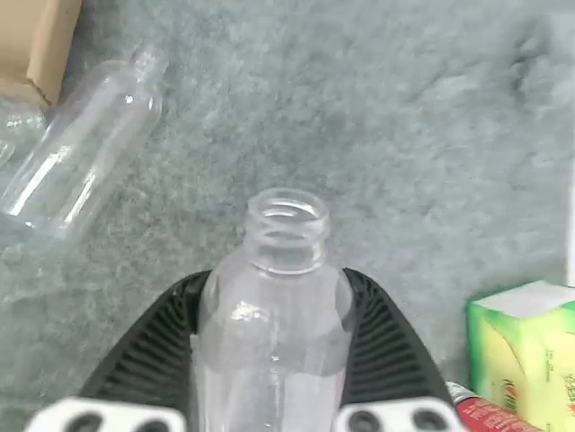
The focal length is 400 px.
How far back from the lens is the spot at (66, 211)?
232 mm
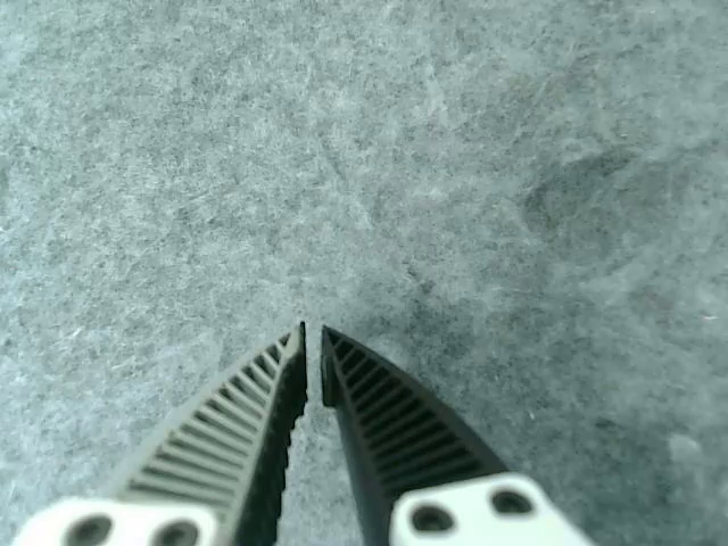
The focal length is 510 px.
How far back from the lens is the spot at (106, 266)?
155 mm
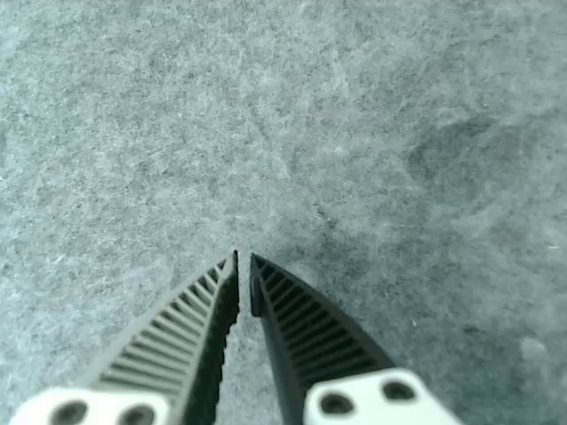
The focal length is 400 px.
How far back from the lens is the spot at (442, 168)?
144 mm
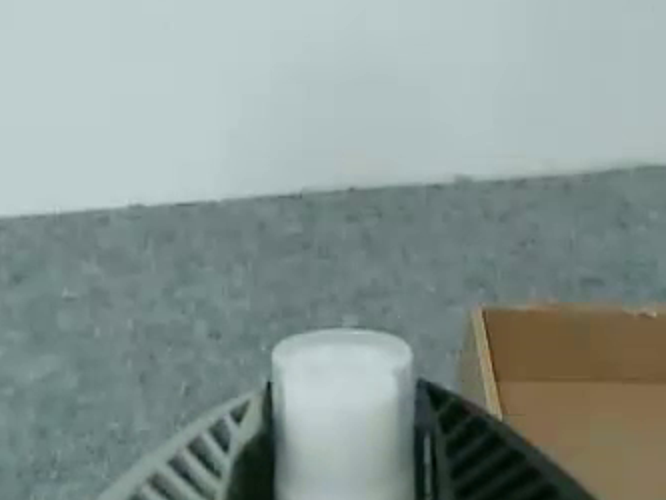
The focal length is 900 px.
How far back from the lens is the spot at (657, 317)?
401 mm
